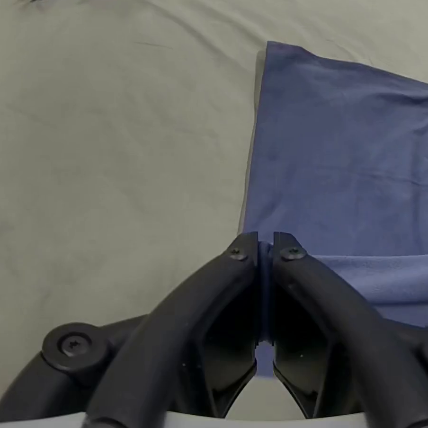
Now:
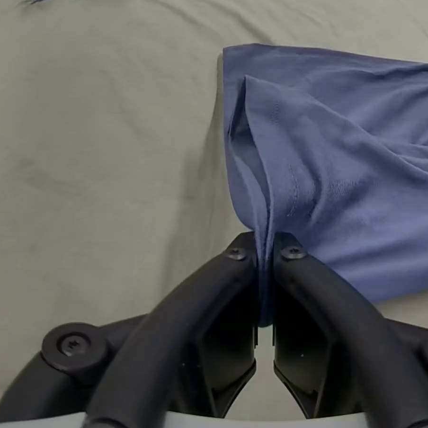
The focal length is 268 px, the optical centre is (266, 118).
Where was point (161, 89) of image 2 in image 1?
[169, 143]
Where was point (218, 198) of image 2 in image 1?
hidden
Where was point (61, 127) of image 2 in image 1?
[47, 181]
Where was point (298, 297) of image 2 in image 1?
on the gripper
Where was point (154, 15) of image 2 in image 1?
[164, 33]
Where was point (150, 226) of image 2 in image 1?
hidden
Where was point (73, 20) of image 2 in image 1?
[71, 29]
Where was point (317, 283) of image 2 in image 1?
on the gripper
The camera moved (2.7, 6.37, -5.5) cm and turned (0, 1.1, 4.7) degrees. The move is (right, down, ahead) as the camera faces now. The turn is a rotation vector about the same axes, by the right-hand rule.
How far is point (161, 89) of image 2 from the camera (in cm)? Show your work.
Same point in image 1: (169, 143)
Lens distortion: too large to triangulate
Depth by eye ≈ 29.1 cm
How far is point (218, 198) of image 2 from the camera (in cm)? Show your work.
Same point in image 1: hidden, so can't triangulate
Depth by eye ≈ 21.7 cm
